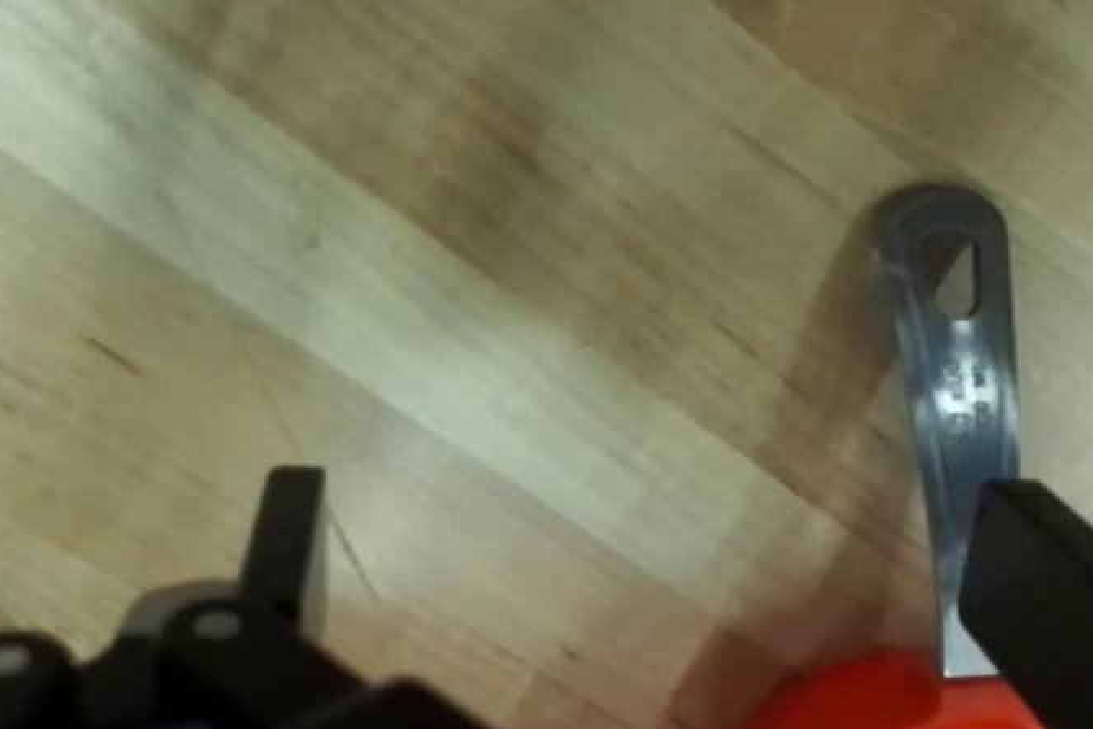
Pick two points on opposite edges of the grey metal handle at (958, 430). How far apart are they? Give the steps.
Actual size ≈ 1.6 cm
Edges: (914, 437), (1017, 421)
Apparent size = √((1017 - 914)² + (437 - 421)²) = 104 px
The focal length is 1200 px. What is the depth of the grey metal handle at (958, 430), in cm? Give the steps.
Depth = focal length · actual size / apparent size = 1200 · 1.6 / 104 = 18.5 cm
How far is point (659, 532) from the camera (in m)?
0.206
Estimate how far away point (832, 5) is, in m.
0.179
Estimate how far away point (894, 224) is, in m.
0.188
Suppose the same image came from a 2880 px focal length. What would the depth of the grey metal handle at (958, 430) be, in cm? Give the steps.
Depth = focal length · actual size / apparent size = 2880 · 1.6 / 104 = 44.3 cm
